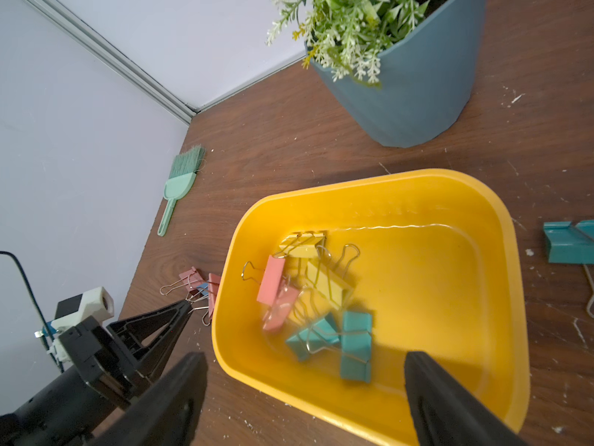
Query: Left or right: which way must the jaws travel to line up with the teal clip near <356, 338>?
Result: right
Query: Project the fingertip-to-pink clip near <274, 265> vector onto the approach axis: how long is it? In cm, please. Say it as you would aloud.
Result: eighteen centimetres
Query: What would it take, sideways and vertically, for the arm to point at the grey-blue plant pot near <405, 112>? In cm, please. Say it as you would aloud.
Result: right nine centimetres, then up seven centimetres
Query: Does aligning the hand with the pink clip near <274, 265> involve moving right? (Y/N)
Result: N
